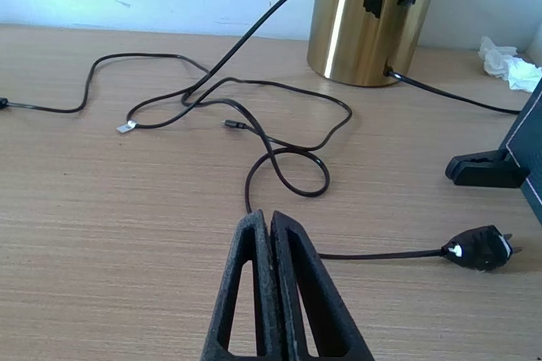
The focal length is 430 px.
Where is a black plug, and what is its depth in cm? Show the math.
Position in the image: (479, 249)
Edges: (447, 258), (509, 242)
Span in the image = sqrt((509 - 447)**2 + (258 - 242)**2) = 64 px
True span ~ 4.6 cm
Distance from the camera = focal length * true span / span in the image = 430 * 4.6 / 64 = 30.9 cm
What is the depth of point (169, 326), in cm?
28.4
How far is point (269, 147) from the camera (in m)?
0.405
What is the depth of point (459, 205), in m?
0.379
